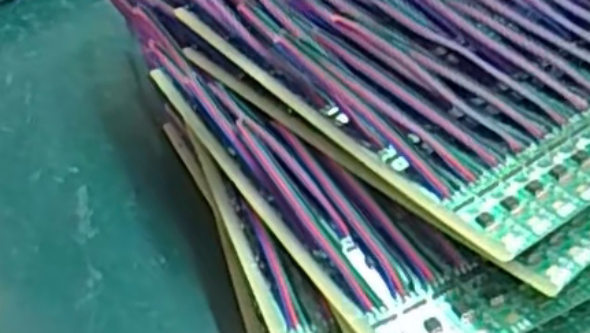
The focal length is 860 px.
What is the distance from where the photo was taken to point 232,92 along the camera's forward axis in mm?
369

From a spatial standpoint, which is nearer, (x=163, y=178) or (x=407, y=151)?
(x=407, y=151)

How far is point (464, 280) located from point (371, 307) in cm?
3.3

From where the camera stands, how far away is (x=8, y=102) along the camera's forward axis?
1.507 feet

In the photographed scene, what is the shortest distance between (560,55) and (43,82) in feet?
0.893

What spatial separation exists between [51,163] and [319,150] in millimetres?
151

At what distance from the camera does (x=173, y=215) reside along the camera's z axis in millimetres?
396

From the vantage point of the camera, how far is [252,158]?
1.108ft

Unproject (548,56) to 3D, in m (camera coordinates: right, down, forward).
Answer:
(0.100, -0.044, 0.354)

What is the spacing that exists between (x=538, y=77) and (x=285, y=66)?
0.323 ft

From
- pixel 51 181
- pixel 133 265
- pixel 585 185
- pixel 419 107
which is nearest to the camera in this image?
pixel 585 185

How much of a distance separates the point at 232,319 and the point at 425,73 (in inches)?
4.85

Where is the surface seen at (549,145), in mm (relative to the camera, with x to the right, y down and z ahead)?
(90, -8, 319)

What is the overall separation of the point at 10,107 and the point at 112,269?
0.136 m

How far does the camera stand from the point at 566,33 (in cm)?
36.4

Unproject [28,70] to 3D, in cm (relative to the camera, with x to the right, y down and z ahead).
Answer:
(-15.4, -5.5, 48.3)

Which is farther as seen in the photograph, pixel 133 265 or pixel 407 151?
pixel 133 265

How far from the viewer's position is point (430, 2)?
374mm

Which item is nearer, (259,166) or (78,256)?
(259,166)

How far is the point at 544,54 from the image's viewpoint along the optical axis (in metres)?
0.354

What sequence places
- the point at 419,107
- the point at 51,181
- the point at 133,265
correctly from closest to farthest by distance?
the point at 419,107, the point at 133,265, the point at 51,181

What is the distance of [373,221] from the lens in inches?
12.60

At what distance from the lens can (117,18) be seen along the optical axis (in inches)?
21.35
